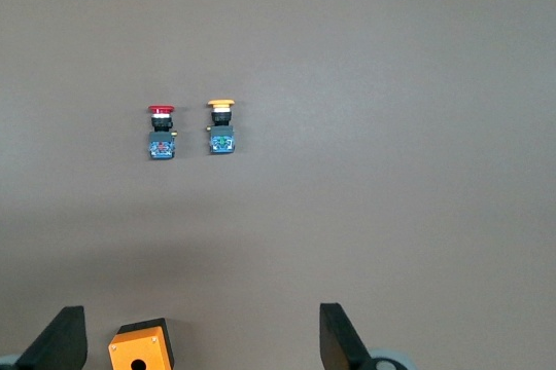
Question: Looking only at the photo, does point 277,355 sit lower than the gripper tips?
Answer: Yes.

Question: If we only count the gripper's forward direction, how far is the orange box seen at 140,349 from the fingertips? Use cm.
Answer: 36.4 centimeters.

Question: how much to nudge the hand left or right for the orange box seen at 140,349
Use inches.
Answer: Left 4.3 inches.

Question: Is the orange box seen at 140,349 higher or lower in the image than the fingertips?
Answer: Lower.

